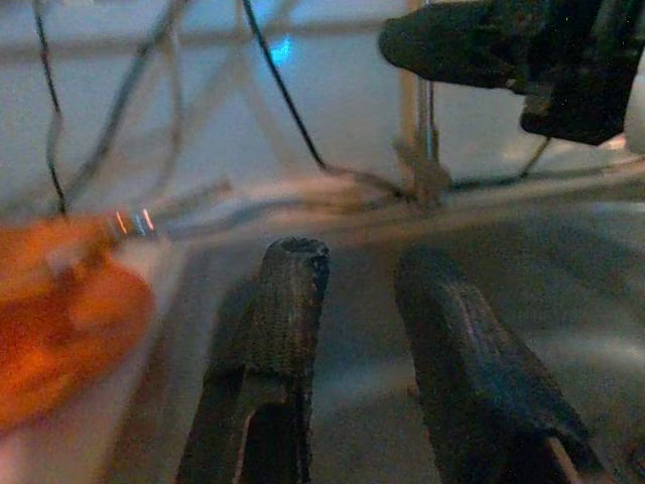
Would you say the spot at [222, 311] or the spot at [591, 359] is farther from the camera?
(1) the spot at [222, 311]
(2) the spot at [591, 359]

2

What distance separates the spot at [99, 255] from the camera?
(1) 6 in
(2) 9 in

2

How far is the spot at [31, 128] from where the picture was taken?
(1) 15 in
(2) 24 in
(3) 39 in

1

